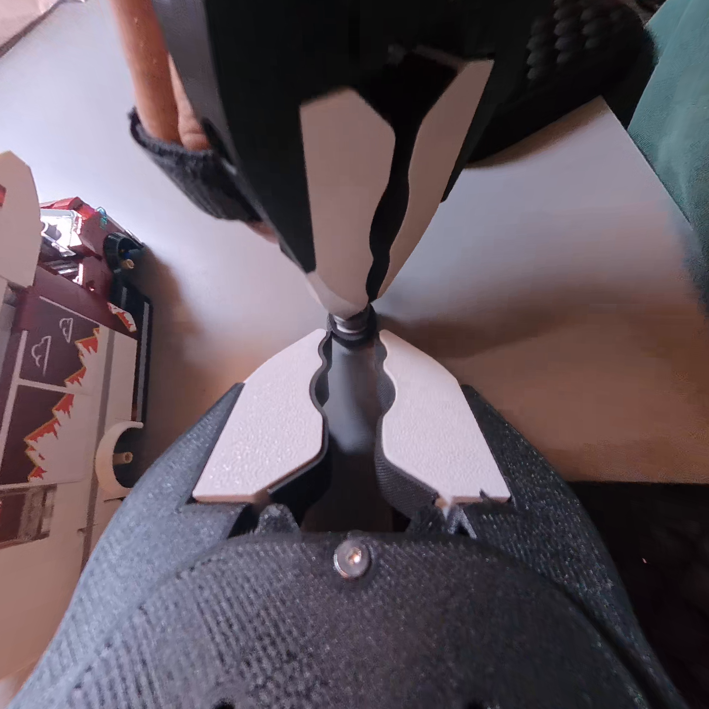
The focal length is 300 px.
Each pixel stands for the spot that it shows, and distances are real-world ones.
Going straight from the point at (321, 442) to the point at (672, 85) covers 10.3in.
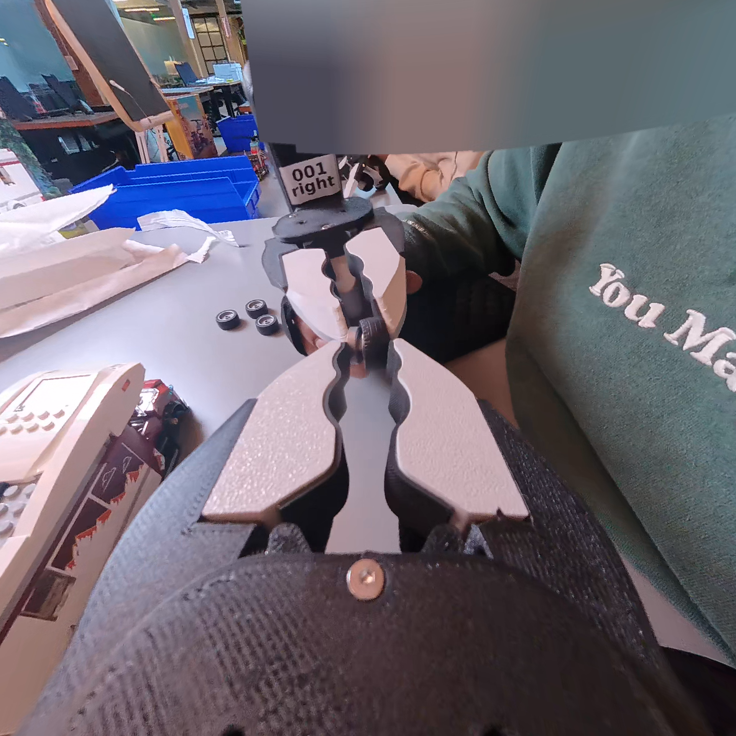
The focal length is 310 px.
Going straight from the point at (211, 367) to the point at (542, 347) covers 11.5in.
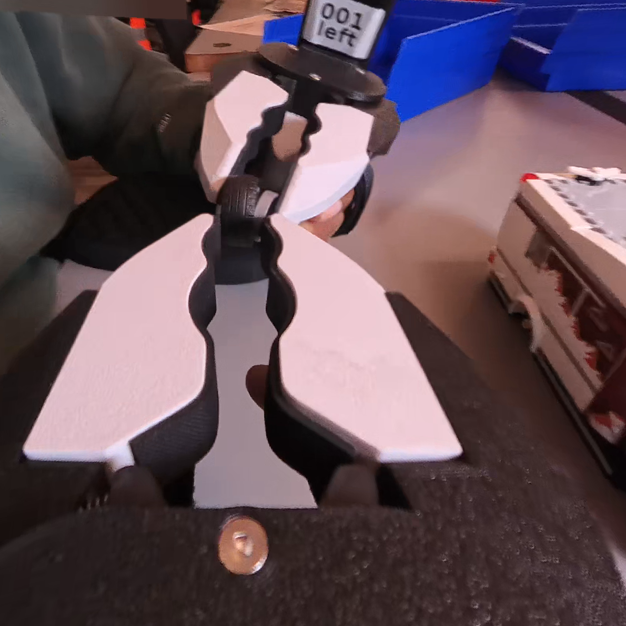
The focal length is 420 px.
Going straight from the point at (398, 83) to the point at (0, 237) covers 16.6in.
